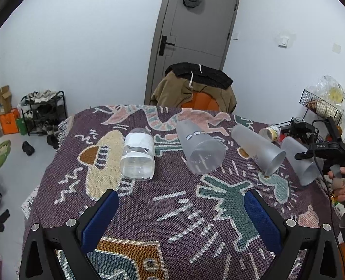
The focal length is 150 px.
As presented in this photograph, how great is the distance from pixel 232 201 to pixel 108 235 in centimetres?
23.7

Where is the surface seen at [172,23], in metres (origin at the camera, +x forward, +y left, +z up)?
(1.256, 0.026, 1.249)

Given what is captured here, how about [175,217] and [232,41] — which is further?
[232,41]

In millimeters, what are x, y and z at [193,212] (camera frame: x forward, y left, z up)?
(240, -35, -127)

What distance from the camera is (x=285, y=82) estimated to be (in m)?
0.828

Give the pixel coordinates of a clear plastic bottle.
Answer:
(138, 155)

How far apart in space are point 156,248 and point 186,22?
5.962ft

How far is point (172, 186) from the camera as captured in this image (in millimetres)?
282

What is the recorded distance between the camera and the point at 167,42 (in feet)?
4.542

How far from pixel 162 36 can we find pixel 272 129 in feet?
4.741

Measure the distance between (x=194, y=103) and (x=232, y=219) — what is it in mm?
981

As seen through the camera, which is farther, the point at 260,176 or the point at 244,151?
the point at 244,151

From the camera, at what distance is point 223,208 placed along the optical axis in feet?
0.827

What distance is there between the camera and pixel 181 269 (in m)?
0.150

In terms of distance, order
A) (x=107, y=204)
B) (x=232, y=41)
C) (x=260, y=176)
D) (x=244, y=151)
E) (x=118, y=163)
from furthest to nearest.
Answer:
(x=232, y=41)
(x=244, y=151)
(x=260, y=176)
(x=118, y=163)
(x=107, y=204)

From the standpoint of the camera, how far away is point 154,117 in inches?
18.90

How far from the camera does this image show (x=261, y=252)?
0.171 m

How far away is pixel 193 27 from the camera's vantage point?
4.334 feet

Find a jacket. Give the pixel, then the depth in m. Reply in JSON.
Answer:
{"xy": [193, 86], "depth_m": 1.051}
